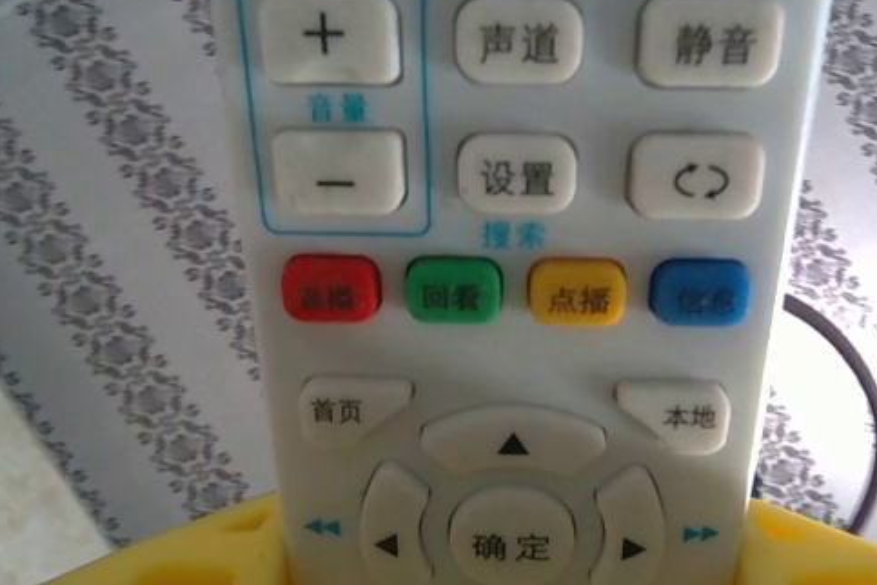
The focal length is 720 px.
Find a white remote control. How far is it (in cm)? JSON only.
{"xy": [522, 57], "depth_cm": 5.9}
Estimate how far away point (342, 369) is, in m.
0.068
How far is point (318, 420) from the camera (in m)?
0.069
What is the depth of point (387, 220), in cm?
6.4
